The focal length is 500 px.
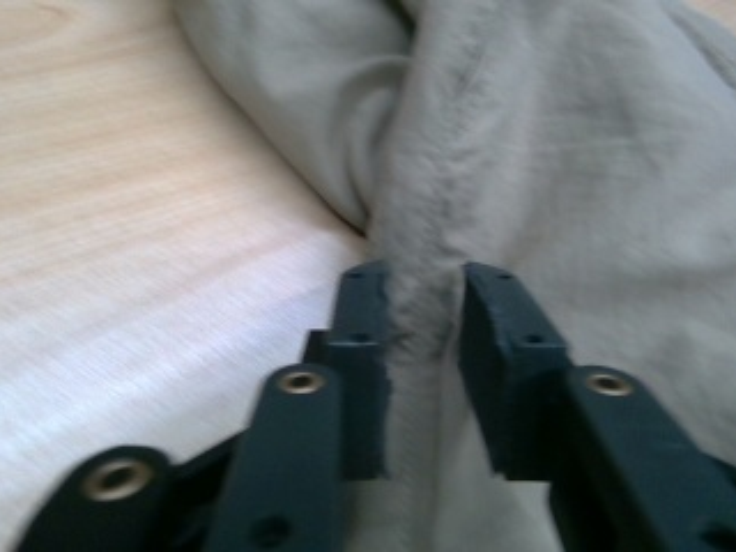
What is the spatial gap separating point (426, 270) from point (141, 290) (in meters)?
0.06

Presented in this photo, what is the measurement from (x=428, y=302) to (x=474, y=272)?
0.01 meters

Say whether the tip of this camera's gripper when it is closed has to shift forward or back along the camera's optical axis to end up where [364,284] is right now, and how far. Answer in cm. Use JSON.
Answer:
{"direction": "back", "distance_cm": 2.0}

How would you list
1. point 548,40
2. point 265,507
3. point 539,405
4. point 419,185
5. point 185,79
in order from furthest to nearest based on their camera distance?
point 548,40
point 185,79
point 419,185
point 539,405
point 265,507

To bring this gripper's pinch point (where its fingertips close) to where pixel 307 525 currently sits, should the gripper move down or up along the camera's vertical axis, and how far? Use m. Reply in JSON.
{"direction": "down", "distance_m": 0.016}

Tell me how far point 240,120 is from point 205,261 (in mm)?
45

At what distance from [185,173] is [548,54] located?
0.398 feet

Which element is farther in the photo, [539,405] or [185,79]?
[185,79]

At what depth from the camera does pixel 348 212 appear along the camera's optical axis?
115 mm

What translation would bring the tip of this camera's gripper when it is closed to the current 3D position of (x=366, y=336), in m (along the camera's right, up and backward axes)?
(-0.011, -0.002, 0.036)

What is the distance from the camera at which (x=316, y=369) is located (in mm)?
72

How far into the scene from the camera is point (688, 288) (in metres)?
0.14

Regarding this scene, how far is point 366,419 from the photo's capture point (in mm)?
76

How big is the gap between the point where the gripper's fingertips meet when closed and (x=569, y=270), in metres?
0.04

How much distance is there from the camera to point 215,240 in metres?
0.12

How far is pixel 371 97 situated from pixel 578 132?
68 mm

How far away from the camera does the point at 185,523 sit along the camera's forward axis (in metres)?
0.06

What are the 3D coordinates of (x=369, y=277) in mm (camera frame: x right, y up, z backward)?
(0, 0, -96)

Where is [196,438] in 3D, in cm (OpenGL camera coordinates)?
(-3.3, -3.1, -9.6)

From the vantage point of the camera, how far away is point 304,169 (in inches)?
4.78

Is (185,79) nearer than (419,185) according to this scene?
No

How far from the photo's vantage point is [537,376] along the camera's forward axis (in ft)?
0.24

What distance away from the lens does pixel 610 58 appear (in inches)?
6.50

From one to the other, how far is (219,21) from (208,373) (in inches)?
3.64

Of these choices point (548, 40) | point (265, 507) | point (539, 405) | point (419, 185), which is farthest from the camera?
point (548, 40)

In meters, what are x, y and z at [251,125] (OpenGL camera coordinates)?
(-0.031, 0.041, -0.136)
